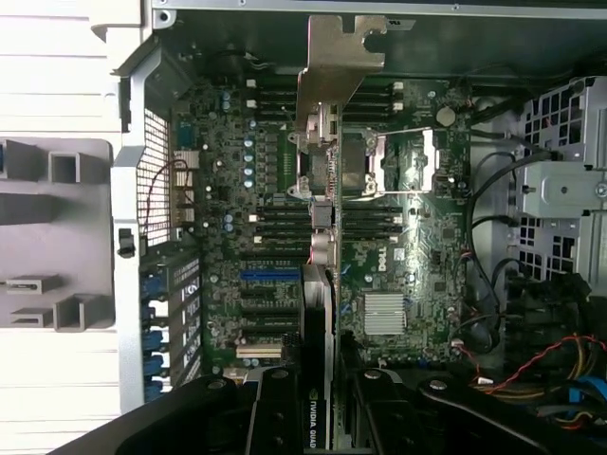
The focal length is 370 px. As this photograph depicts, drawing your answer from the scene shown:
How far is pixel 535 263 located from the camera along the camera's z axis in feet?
1.263

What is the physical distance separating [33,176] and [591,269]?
552mm

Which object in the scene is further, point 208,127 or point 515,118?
point 515,118

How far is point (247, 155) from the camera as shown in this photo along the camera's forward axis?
38.1cm

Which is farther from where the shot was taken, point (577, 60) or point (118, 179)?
point (577, 60)

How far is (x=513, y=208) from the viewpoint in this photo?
41.2 centimetres

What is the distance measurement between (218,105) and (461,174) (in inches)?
10.43

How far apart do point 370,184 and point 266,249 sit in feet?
0.420

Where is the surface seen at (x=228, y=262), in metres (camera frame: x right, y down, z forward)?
(-0.079, 0.032, 0.396)

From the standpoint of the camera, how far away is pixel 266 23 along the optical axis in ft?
0.844

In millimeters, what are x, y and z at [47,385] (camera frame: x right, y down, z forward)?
(-289, 174, 418)

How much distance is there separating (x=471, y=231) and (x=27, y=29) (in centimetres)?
51.9

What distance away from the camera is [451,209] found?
40.0 cm

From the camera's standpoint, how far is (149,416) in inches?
3.25

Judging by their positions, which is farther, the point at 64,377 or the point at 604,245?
the point at 64,377

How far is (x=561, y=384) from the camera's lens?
31.8cm

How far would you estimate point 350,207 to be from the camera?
15.52 inches

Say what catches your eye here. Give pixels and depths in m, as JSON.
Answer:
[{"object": "gpu", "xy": [321, 283], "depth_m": 0.142}, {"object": "motherboard", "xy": [408, 247], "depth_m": 0.400}]
